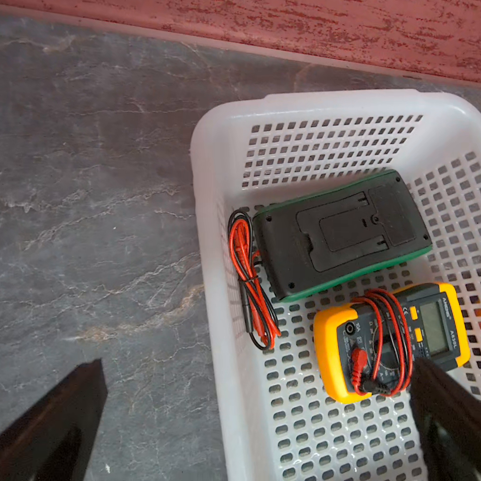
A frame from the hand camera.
How far ahead of your fingertips is the green-edged multimeter at pixel x=343, y=233, counting only the way the gripper faces (centimetres)?
=> 18.1 centimeters
Gripper needs to go left or right to reach the yellow multimeter at pixel x=389, y=350?
=> right
On which side, left or right, of the fingers is the green-edged multimeter at pixel x=343, y=233?
=> right
Project the fingertip-to-yellow multimeter at pixel x=389, y=350 vector onto the approach axis: how long is it (centimetres)?
=> 10.9 centimeters
